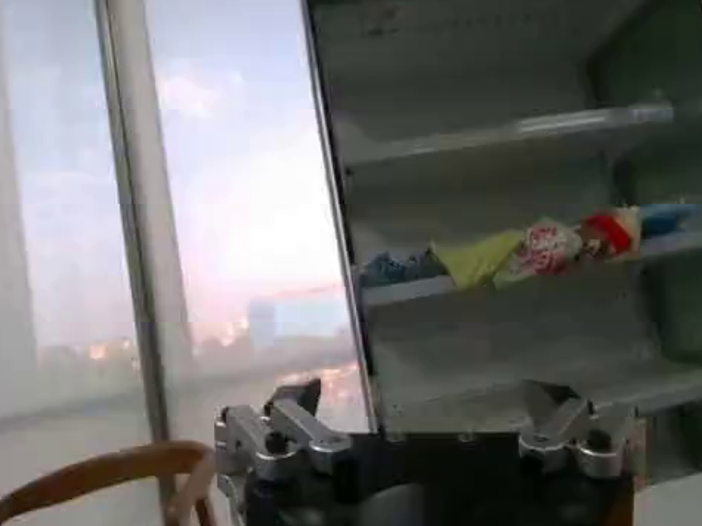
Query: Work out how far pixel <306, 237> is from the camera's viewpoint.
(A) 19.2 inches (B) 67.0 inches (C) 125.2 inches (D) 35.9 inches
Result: B
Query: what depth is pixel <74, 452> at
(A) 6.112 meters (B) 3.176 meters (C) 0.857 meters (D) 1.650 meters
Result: D
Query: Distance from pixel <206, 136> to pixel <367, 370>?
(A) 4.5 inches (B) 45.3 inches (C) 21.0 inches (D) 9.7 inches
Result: B
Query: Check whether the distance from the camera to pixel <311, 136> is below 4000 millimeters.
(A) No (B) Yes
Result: B
